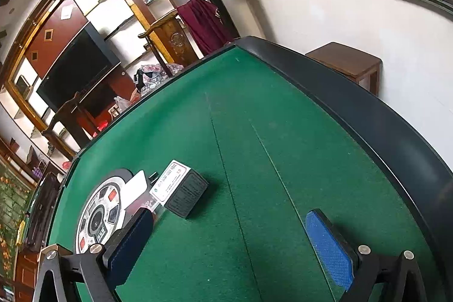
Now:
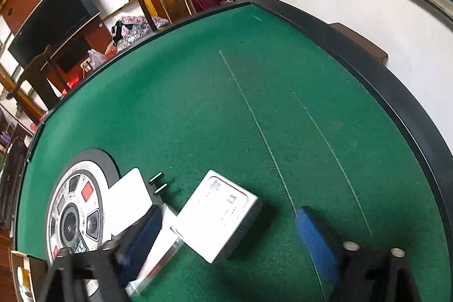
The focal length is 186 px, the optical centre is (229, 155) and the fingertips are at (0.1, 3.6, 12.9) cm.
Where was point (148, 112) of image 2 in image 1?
[156, 140]
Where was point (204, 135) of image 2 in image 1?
[185, 148]
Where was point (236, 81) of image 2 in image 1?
[210, 111]
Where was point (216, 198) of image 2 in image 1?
[172, 172]
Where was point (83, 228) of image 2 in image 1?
[106, 218]
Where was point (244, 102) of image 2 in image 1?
[213, 124]
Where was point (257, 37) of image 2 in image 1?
[234, 76]
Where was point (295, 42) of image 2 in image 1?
[262, 74]
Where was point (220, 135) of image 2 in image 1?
[194, 147]
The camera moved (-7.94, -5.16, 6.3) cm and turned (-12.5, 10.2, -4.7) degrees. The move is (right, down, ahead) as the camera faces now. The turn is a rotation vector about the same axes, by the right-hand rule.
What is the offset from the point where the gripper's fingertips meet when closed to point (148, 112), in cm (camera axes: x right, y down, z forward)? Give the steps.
Match in image 1: (156, 140)
Lens distortion: small
Corrected for the turn = (156, 140) rotated by (12.5, -10.2, 4.7) degrees = (113, 86)
Parallax in x = 113 − 148 = -35 px
Pixels from centre = 113 − 229 = -116 px
Depth = (focal length × move right − pixels from centre × move ahead) ÷ parallax = (186 × (-7.94) − (-116) × 6.3) ÷ (-35) = (-1476.84 − (-730.8)) ÷ (-35) = -746.04 ÷ (-35) = 21.3 cm
Right of the camera ≈ -10.1 cm
Down from the camera ≈ -5.5 cm
From the fingertips = (right, down, depth) − fingertips = (-10.1, -5.5, 21.3) − (0.1, 3.6, 12.9) = (-10.2, -9.1, 8.4) cm
Between the fingers? no
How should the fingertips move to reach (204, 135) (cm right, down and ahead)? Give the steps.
Match in image 1: (185, 148)
Lens distortion: small
Corrected for the turn = (185, 148) rotated by (12.5, -10.2, 4.7) degrees = (148, 99)
Parallax in x = 148 − 204 = -56 px
Pixels from centre = 148 − 229 = -81 px
Depth = (focal length × move right − pixels from centre × move ahead) ÷ parallax = (186 × (-7.94) − (-81) × 6.3) ÷ (-56) = (-1476.84 − (-510.3)) ÷ (-56) = -966.54 ÷ (-56) = 17.3 cm
Right of the camera = (x − centre x) × depth ÷ focal length = (204 − 229) × 17.3 ÷ 186 = -2.3 cm
Down from the camera = (y − centre y) × depth ÷ focal length = (135 − 155) × 17.3 ÷ 186 = -1.9 cm
From the fingertips = (right, down, depth) − fingertips = (-2.3, -1.9, 17.3) − (0.1, 3.6, 12.9) = (-2.4, -5.5, 4.4) cm
Between the fingers? no
